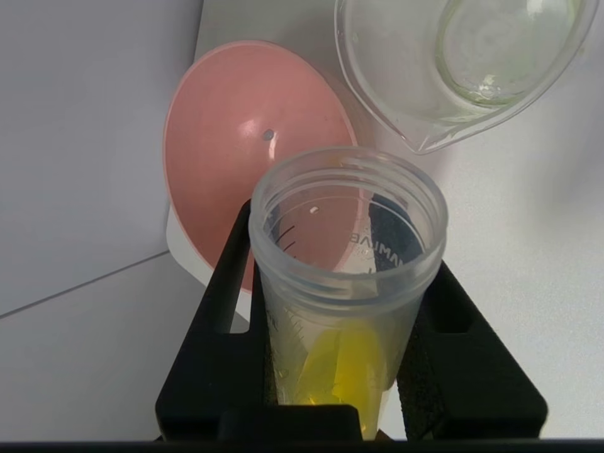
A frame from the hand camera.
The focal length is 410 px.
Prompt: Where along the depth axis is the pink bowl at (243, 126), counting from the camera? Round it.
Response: Around 29cm.

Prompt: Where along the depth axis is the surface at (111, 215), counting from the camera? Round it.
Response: Around 35cm.

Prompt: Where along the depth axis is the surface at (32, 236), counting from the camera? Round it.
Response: Around 29cm.

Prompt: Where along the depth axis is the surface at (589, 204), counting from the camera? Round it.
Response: Around 22cm.

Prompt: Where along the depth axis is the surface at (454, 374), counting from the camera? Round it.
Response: Around 7cm.

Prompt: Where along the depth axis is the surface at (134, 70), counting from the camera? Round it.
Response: Around 29cm.

